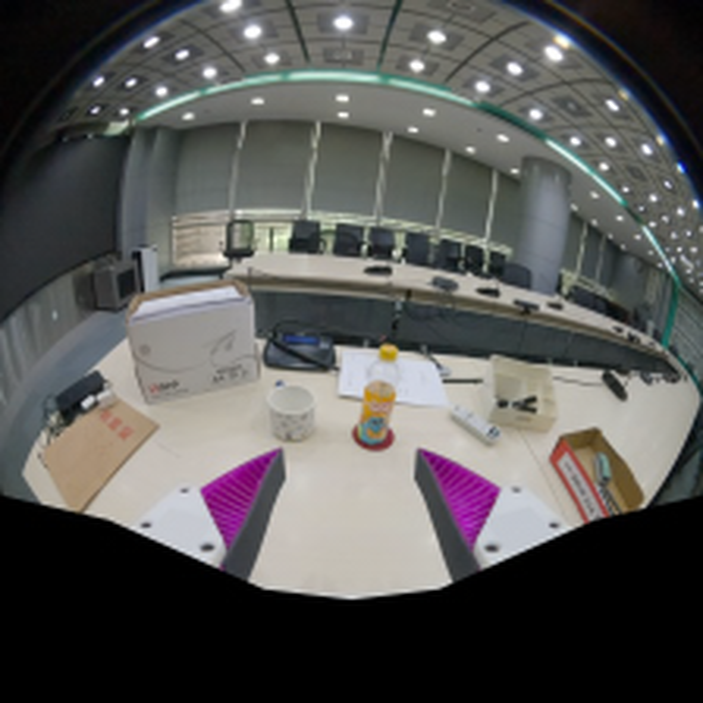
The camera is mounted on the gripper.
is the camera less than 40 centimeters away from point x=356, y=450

No

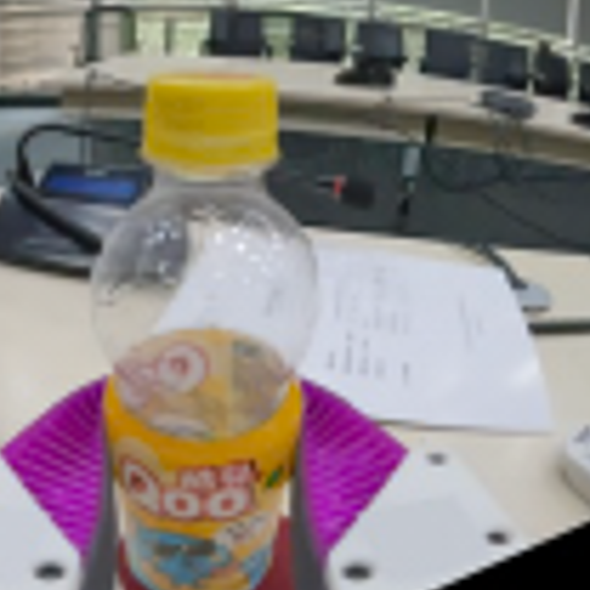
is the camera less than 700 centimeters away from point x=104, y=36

Yes

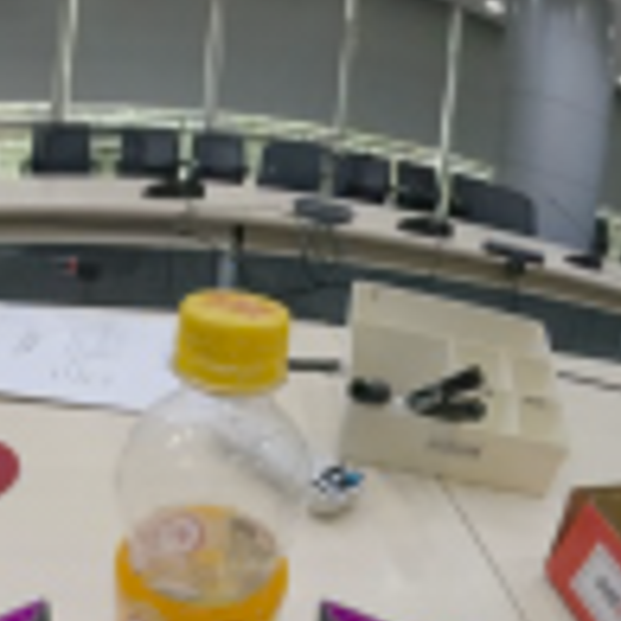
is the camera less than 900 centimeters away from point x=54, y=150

Yes

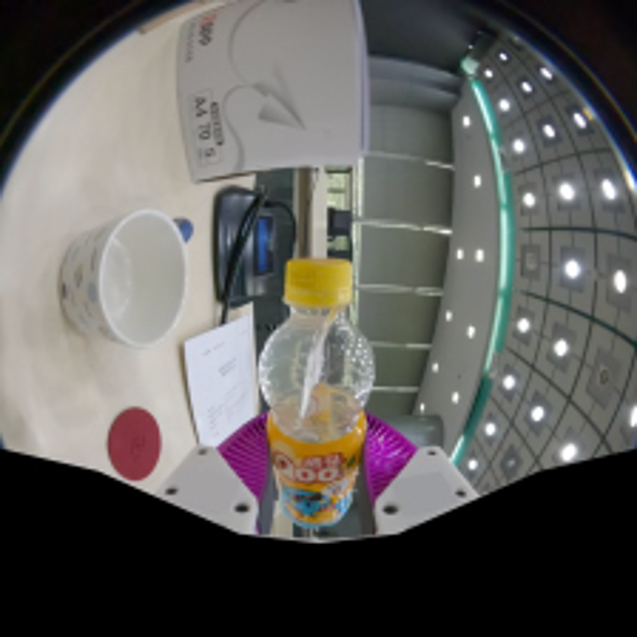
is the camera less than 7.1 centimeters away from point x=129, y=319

No

